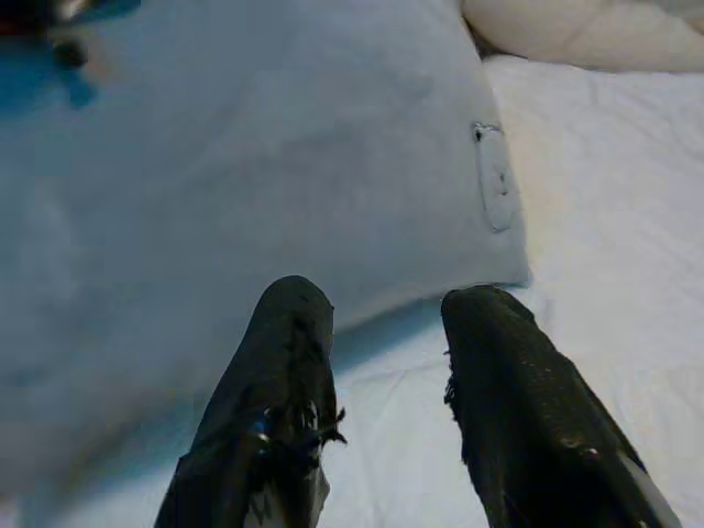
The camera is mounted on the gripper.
1. Point <377, 438> is how far from the camera? Answer in a sentence.
The z-distance from the camera to point <377, 438> is 27 centimetres.
2. Find the distance between point <413, 493> and the camera. Answer in a sentence.
The distance between the lens and point <413, 493> is 25 centimetres.
3. What distance is point <109, 497> from the camera at? Answer in a sentence.
Relative to the camera, point <109, 497> sits at a depth of 25 centimetres.
4. Point <413, 493> is how far from point <553, 253>? Answer in a sentence.
The straight-line distance between point <553, 253> and point <413, 493> is 27 centimetres.
5. Camera distance of point <265, 372>? Answer in a sentence.
Point <265, 372> lies at roughly 7 centimetres from the camera.
6. Would point <329, 405> be more than 10 centimetres from the camera in this shot? (Y/N)
N
7. What's the z-distance of point <693, 64> from the camera? Answer in a sentence.
The distance from the camera to point <693, 64> comes out to 88 centimetres.
